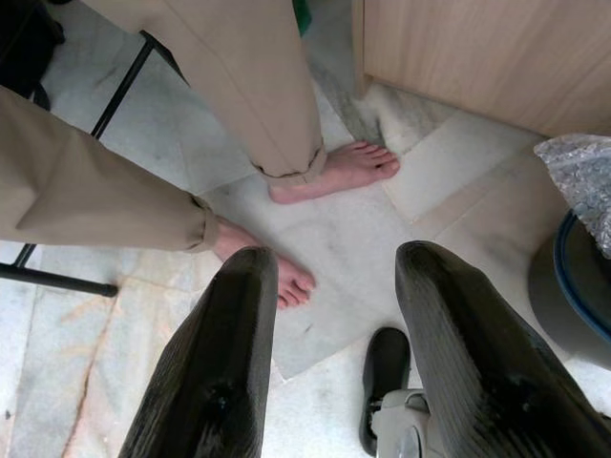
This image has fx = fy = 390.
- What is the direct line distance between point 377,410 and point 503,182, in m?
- 0.430 m
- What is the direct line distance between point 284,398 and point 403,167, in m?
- 0.446 m
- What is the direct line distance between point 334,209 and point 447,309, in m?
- 0.634 m
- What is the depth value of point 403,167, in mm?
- 701 mm
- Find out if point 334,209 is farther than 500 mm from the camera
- yes
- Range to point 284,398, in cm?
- 64.9 cm
